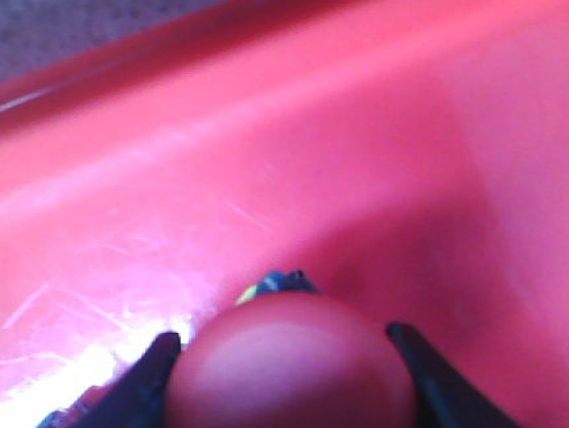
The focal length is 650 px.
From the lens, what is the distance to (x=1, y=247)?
186 mm

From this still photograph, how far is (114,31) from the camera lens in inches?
5.49

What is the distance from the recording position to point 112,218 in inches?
7.36

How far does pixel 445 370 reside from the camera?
0.316 feet

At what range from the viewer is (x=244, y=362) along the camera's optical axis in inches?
3.47

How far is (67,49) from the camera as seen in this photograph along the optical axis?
5.46 inches

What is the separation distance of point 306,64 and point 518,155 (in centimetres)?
6.7

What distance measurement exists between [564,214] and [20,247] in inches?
6.16

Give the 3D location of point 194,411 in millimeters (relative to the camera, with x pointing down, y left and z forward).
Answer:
(26, 12, 86)

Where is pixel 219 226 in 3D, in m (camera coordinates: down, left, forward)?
(0.004, 0.019, 0.187)

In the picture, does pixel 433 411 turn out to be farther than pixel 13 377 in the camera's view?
No

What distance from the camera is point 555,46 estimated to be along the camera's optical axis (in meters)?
0.19

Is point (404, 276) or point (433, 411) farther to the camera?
point (404, 276)

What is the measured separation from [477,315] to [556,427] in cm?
3.7

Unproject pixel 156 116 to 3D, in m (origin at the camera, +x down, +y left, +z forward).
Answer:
(-0.028, 0.037, 0.190)

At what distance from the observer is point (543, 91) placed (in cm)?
19.3

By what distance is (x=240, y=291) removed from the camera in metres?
0.19

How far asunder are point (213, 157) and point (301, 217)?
31 mm

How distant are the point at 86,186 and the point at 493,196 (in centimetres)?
11.8

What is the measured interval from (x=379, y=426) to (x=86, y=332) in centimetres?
11.9

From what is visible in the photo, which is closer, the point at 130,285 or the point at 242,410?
the point at 242,410
